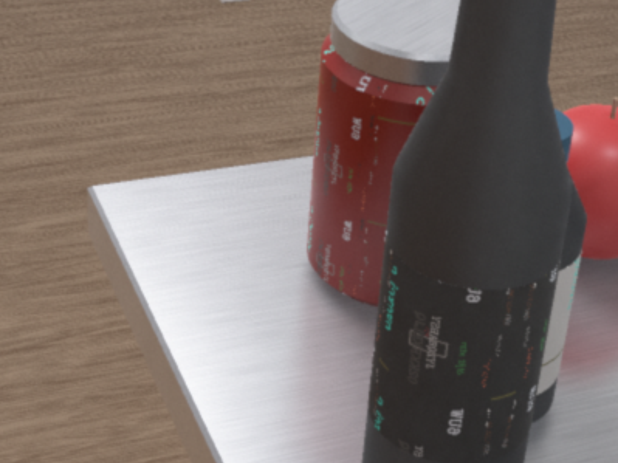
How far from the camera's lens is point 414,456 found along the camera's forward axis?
0.533 m

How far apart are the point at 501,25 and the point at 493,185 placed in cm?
5.1

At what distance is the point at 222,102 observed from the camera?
244.4 cm

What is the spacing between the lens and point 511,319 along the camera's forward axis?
0.498 metres

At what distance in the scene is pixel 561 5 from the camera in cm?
284.4

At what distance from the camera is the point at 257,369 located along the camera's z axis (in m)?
0.631

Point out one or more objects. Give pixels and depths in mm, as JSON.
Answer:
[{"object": "bottle", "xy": [473, 250], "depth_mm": 480}]

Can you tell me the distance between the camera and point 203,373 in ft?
2.057

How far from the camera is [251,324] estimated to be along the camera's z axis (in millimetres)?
656

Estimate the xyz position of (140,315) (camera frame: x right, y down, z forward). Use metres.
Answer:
(-0.073, 0.036, 0.673)

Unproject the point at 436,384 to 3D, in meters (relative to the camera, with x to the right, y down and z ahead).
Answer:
(0.043, 0.052, 0.513)

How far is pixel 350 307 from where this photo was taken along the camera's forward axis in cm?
67.0
